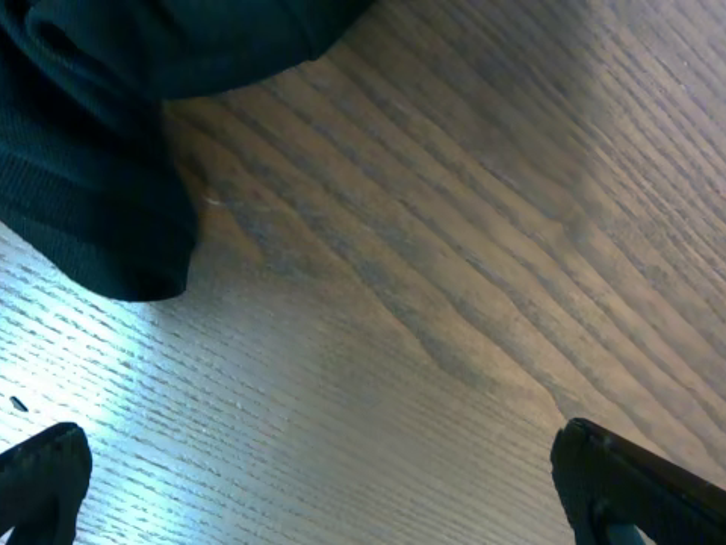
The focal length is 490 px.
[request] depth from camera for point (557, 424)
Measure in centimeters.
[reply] 21.2 centimeters
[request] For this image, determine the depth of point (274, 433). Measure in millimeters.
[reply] 175 millimeters
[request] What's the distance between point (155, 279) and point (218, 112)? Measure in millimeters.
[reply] 55 millimeters
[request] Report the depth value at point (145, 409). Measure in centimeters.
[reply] 15.9 centimeters
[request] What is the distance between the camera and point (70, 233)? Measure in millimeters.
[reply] 119 millimeters
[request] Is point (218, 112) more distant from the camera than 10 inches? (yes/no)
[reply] No
